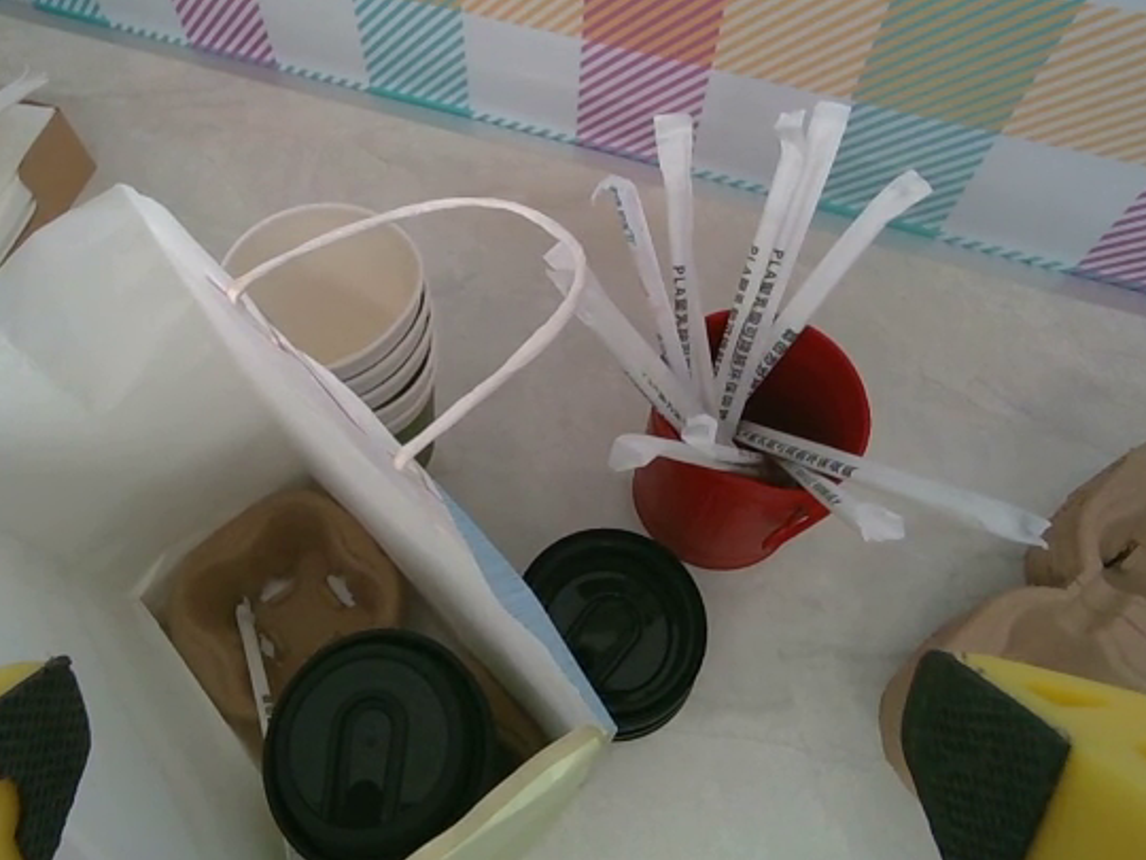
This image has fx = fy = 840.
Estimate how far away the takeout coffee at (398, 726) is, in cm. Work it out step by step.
True size ~ 8.6 cm
Endpoints: (277, 819), (470, 673)
Size in the image = sqrt((470 - 277)**2 + (819 - 673)**2) = 242 px
Distance = focal length * true size / size in the image = 840 * 8.6 / 242 = 29.9 cm
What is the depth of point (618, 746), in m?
0.41
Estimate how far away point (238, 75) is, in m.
0.68
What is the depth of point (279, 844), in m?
0.34
